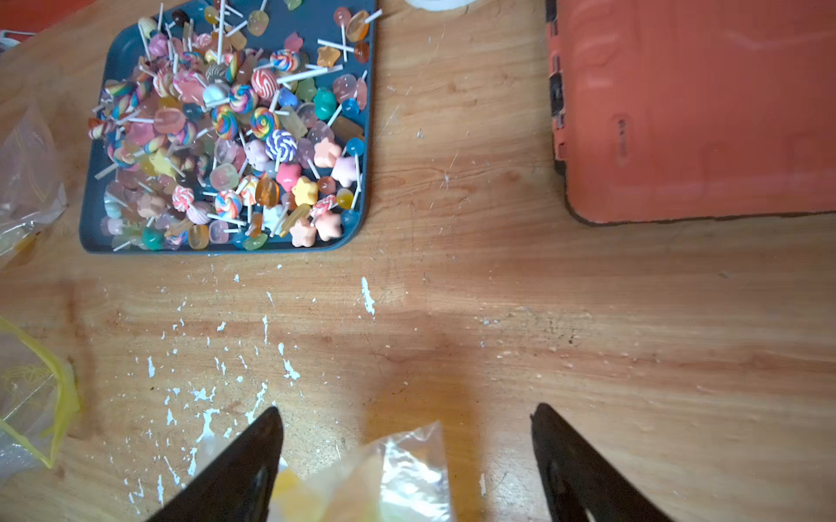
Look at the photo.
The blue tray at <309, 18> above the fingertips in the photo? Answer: yes
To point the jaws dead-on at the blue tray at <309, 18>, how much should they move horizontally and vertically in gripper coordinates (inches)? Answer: 3.9 inches to the left, 6.0 inches up
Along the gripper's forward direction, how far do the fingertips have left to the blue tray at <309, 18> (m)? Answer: 0.286 metres
